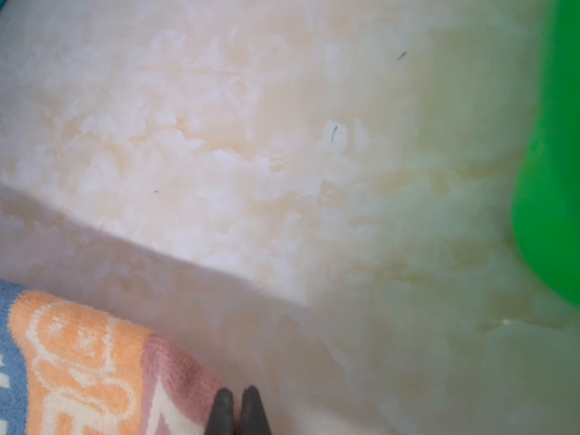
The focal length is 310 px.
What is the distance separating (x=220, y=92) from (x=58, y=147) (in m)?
0.114

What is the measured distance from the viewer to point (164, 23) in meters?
0.192

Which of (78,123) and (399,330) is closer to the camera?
(399,330)

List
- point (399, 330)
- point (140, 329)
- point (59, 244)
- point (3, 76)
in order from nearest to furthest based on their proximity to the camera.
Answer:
point (140, 329), point (399, 330), point (59, 244), point (3, 76)

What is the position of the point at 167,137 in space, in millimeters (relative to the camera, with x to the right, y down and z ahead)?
(-72, -44, 172)

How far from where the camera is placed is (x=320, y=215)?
6.01 inches

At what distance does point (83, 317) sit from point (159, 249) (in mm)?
50

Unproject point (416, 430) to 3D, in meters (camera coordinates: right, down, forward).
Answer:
(0.048, 0.079, 0.129)

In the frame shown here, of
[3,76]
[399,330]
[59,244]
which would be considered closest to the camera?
[399,330]

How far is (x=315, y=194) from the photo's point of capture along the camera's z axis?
0.509 feet

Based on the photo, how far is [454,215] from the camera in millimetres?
147

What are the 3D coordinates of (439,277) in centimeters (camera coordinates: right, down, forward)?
(6.0, 2.4, 14.1)

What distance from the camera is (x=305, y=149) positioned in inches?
6.34

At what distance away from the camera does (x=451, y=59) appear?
163 millimetres

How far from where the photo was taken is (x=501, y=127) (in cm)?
15.3

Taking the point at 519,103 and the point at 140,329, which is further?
the point at 519,103

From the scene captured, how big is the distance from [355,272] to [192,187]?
0.093 m

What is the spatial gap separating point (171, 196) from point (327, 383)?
0.382ft

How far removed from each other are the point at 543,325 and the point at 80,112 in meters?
0.260

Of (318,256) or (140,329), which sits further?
(318,256)

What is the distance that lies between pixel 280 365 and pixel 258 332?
0.017m

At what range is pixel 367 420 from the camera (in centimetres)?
13.1

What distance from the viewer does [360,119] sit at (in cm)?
16.2
